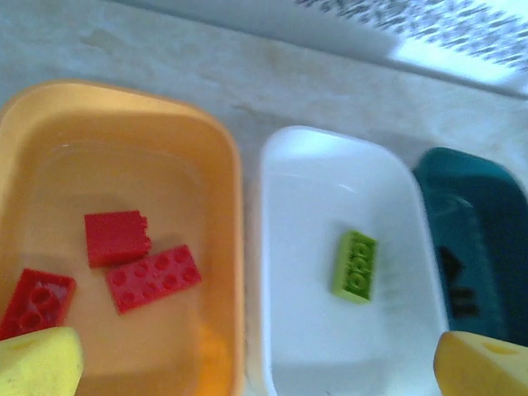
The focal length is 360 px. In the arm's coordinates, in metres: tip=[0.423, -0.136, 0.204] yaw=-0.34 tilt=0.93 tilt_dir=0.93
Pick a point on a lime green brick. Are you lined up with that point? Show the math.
Lime green brick: at (356, 256)
Spot straight below the gripper: (158, 363)
Gap right in the picture ≈ 0.170 m
Gap up in the picture ≈ 0.098 m
Picture right, in the arm's axes = (cos(yaw), sin(yaw)) = (cos(-0.34), sin(-0.34)) = (0.943, -0.333)
Picture up, in the arm's axes = (-sin(yaw), cos(yaw)) = (0.333, 0.943)
Move = gap right × picture right + gap up × picture up = 0.170 × (0.943, -0.333) + 0.098 × (0.333, 0.943) = (0.193, 0.036) m
Target = tip + move = (0.423, -0.136) + (0.193, 0.036) = (0.616, -0.100) m
Distance to move = √(0.193² + 0.036²) = 0.196 m
Lined up (within 0.02 m)? 0.196 ≥ 0.02, so no
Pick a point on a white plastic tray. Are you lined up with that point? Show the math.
White plastic tray: at (338, 364)
Spot straight below the gripper: (158, 363)
Gap right in the picture ≈ 0.154 m
Gap up in the picture ≈ 0.002 m
Picture right, in the arm's axes = (cos(yaw), sin(yaw)) = (cos(-0.34), sin(-0.34)) = (0.943, -0.333)
Picture up, in the arm's axes = (-sin(yaw), cos(yaw)) = (0.333, 0.943)
Move = gap right × picture right + gap up × picture up = 0.154 × (0.943, -0.333) + 0.002 × (0.333, 0.943) = (0.146, -0.049) m
Target = tip + move = (0.423, -0.136) + (0.146, -0.049) = (0.569, -0.185) m
Distance to move = √(0.146² + (-0.049)²) = 0.154 m
Lined up (within 0.02 m)? 0.154 ≥ 0.02, so no
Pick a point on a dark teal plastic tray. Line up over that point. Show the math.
Dark teal plastic tray: at (492, 261)
Spot straight below the gripper: (158, 363)
Gap right in the picture ≈ 0.375 m
Gap up in the picture ≈ 0.120 m
Picture right, in the arm's axes = (cos(yaw), sin(yaw)) = (cos(-0.34), sin(-0.34)) = (0.943, -0.333)
Picture up, in the arm's axes = (-sin(yaw), cos(yaw)) = (0.333, 0.943)
Move = gap right × picture right + gap up × picture up = 0.375 × (0.943, -0.333) + 0.120 × (0.333, 0.943) = (0.394, -0.012) m
Target = tip + move = (0.423, -0.136) + (0.394, -0.012) = (0.817, -0.148) m
Distance to move = √(0.394² + (-0.012)²) = 0.394 m
Lined up already (within 0.02 m)? 0.394 ≥ 0.02, so no
